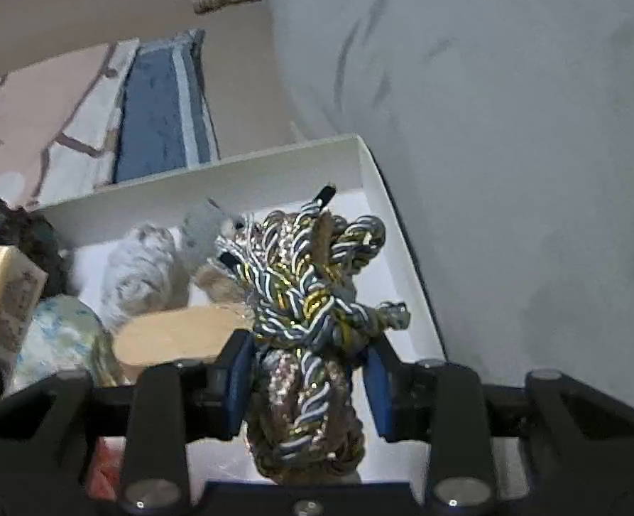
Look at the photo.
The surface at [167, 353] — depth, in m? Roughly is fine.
Around 0.29 meters
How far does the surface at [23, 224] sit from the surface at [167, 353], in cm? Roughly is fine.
Around 16 centimeters
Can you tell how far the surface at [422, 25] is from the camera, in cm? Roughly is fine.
Around 35 centimeters
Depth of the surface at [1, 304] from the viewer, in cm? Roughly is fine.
Around 16 centimeters
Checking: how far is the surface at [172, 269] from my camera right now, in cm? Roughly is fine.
Around 35 centimeters
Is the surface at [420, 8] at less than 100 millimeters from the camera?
No
